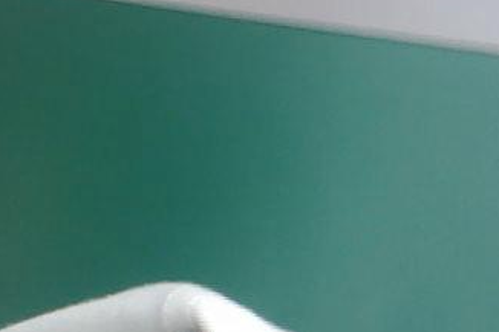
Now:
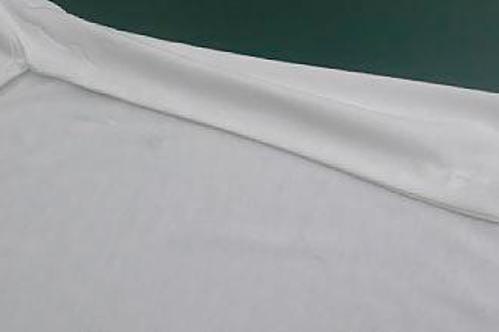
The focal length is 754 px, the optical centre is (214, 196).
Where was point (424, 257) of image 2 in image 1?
out of view
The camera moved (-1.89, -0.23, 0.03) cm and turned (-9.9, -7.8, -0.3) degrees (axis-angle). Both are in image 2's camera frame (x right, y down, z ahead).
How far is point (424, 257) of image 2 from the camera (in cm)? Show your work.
In image 1: out of view, so can't triangulate
Depth ≈ 41.7 cm
